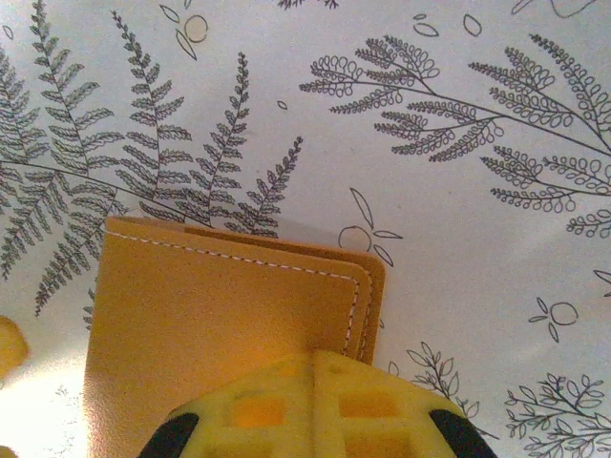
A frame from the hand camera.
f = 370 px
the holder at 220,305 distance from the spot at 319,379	1.4 inches.
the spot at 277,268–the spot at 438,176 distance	1.8 inches.
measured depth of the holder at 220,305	3.8 inches.
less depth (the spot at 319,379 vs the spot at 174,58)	The spot at 319,379.
